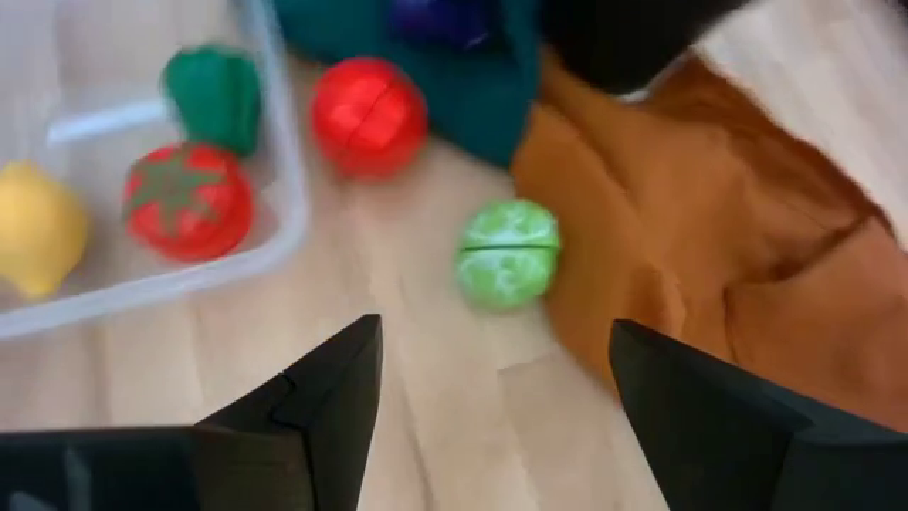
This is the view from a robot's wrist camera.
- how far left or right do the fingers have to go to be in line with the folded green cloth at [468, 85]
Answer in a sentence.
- Taken left-right from the claw, the folded green cloth at [468, 85] is located 0.2 centimetres to the left.
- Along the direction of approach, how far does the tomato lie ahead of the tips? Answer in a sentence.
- The gripper's remaining advance to be level with the tomato is 9.6 centimetres.
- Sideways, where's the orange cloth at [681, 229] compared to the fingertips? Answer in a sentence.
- Relative to the jaws, the side-to-side position of the orange cloth at [681, 229] is 10.6 centimetres to the right.
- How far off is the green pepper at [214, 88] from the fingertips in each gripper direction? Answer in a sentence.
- For the jaws to reach the green pepper at [214, 88], they need to travel 12.3 centimetres to the left, 5.4 centimetres up and 13.5 centimetres forward.
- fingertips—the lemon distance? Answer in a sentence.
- From the fingertips, the distance to the lemon comes to 21.8 centimetres.
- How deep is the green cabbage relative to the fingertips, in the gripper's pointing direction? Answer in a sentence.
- Depth-wise, along the approach, the green cabbage lies in front of the fingers by 9.7 centimetres.
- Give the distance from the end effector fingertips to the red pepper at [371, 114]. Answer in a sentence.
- The red pepper at [371, 114] is located 13.7 centimetres from the end effector's fingertips.
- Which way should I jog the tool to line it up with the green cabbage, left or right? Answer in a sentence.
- With the gripper as reference, the green cabbage sits to the right.
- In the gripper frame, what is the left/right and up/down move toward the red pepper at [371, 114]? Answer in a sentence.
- To line the gripper up with the red pepper at [371, 114] in its own frame, it should move 4.7 centimetres to the left and 4.3 centimetres up.
